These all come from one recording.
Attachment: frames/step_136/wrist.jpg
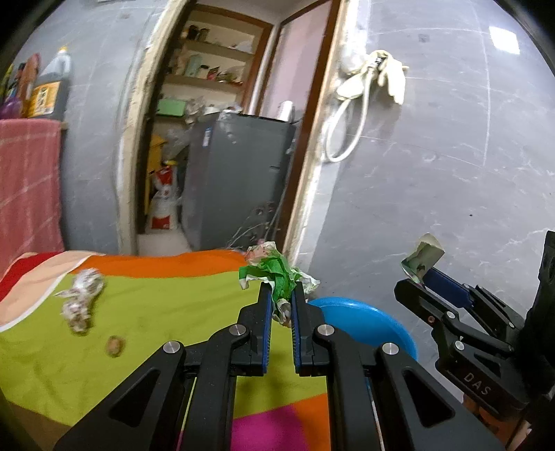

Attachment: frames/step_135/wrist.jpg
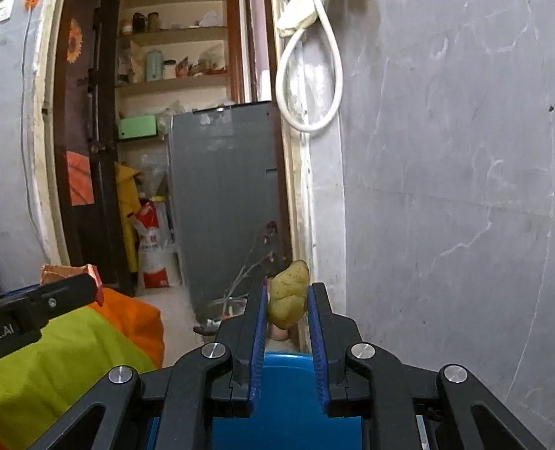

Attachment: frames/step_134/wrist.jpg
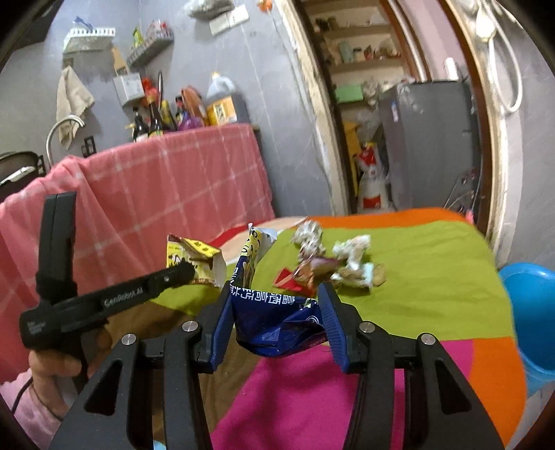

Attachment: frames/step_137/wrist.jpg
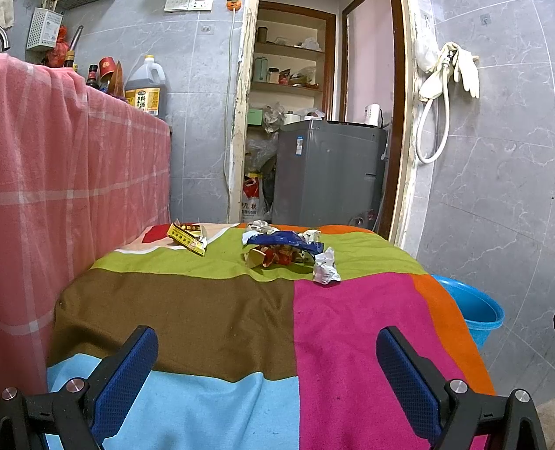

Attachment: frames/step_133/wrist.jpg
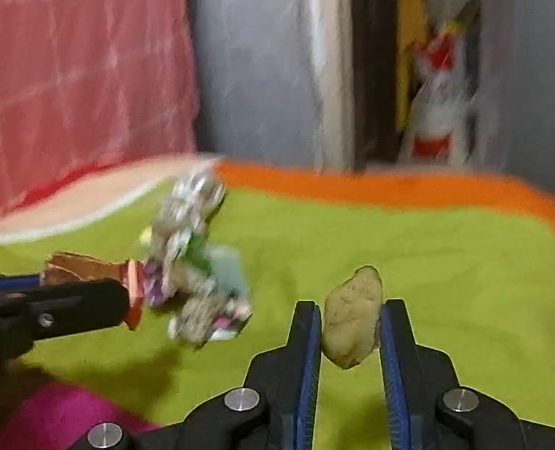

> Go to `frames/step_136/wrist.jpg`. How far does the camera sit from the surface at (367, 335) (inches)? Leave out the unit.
18
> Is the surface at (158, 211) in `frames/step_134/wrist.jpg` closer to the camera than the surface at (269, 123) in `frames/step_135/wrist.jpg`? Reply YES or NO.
YES
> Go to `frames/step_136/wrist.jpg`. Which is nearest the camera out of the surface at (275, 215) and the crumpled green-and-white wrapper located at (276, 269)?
crumpled green-and-white wrapper located at (276, 269)
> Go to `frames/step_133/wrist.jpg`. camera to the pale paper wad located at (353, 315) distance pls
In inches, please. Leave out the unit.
5
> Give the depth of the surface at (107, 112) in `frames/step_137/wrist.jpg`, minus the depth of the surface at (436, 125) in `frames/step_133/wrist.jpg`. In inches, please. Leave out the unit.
-49
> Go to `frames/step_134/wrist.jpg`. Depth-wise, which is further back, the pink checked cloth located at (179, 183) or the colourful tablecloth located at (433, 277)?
pink checked cloth
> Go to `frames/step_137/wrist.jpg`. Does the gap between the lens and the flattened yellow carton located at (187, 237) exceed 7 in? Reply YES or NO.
YES
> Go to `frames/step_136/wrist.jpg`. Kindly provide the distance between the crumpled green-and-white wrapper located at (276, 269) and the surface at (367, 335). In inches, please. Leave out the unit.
18
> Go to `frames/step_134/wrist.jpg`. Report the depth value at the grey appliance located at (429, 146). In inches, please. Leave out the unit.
32
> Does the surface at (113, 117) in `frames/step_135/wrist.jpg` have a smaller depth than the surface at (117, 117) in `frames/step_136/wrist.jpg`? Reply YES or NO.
NO
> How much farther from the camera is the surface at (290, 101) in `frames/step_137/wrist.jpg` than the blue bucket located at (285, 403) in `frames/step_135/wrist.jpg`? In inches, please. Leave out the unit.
71
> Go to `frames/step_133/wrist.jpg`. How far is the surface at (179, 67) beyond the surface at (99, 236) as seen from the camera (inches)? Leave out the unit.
14
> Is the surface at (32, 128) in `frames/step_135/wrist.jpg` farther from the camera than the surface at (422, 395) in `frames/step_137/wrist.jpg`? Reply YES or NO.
YES
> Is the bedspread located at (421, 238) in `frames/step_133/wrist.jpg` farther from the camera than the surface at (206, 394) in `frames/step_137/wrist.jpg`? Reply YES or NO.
YES
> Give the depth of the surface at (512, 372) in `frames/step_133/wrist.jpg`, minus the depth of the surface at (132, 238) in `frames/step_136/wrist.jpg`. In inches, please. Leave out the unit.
-19
